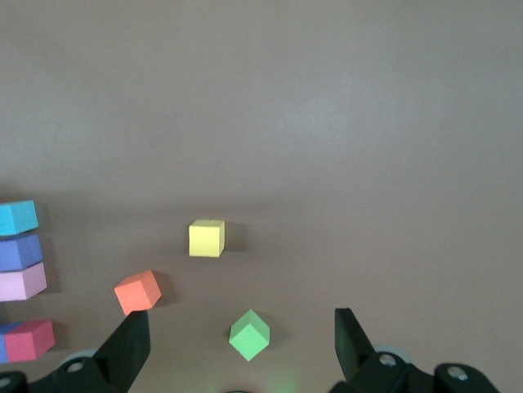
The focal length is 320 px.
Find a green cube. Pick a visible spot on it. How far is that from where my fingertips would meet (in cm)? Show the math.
Where the fingertips would meet: pixel (242, 313), depth ≈ 16.4 cm
Green cube: pixel (249, 334), depth ≈ 64.2 cm
Ahead = object depth - fingertip depth = 64.2 - 16.4 = 47.8 cm
Right of the fingertips ≈ -1.7 cm
Down from the fingertips ≈ 21.8 cm
Distance = sqrt(ahead^2 + right^2 + down^2) = sqrt(47.8^2 + (-1.7)^2 + 21.8^2) = 52.6 cm
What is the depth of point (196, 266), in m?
0.683
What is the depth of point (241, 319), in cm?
68.5
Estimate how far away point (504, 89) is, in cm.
60.6
